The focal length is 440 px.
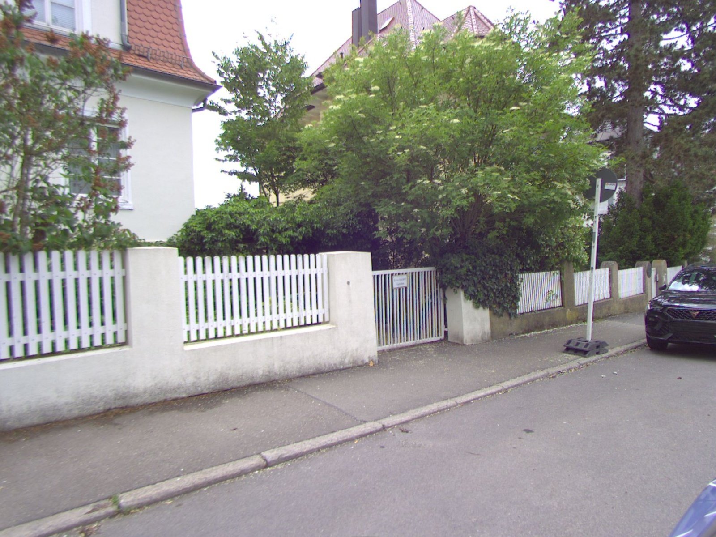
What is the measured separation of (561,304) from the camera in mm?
10721

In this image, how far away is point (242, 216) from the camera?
8.81 metres

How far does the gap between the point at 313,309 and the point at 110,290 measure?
254cm

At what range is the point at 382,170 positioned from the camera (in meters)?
8.50

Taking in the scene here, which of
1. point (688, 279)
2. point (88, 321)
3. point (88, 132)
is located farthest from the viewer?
point (688, 279)

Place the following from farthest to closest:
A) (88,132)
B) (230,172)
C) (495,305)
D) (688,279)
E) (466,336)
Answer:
(230,172)
(688,279)
(495,305)
(466,336)
(88,132)

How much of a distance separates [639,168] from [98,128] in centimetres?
1932

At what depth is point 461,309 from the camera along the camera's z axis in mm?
8197

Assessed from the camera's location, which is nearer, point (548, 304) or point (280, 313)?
point (280, 313)

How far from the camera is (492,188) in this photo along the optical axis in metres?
6.68

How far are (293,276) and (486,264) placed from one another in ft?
13.4

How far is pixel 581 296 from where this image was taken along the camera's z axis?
37.1 ft

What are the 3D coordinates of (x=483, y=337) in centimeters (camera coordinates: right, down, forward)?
(238, 126, 840)

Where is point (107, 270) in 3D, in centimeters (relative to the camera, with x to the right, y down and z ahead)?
(-255, 2, 457)

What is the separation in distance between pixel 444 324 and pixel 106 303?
5.75 meters

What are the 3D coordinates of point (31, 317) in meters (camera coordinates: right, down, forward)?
(-2.94, 0.43, 4.07)

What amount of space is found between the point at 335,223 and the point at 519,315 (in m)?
4.29

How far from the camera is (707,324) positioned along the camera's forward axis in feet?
24.1

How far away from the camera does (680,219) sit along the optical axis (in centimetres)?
1577

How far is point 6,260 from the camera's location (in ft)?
13.7

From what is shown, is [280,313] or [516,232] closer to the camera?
[280,313]

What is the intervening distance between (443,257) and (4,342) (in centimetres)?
641

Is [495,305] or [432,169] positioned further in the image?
[432,169]
